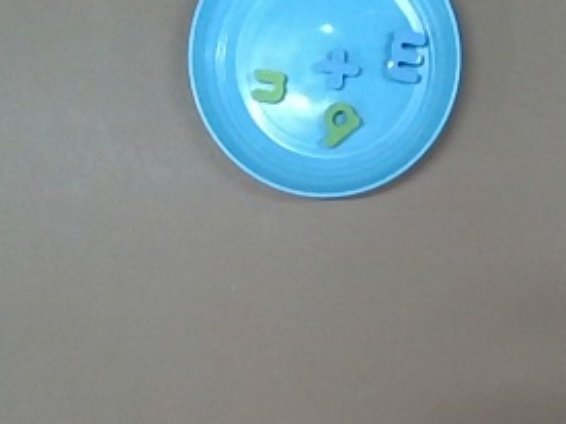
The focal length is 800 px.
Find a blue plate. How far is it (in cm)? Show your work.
Pixel: (322, 35)
Edge pixels: (189, 56), (460, 56)
Apparent size = 460 − 189 = 271 px
Actual size ≈ 19.8 cm
Depth = focal length × actual size / apparent size = 800 × 19.8 / 271 = 58.5 cm
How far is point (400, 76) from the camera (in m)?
0.598
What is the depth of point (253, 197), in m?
0.618
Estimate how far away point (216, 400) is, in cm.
64.3
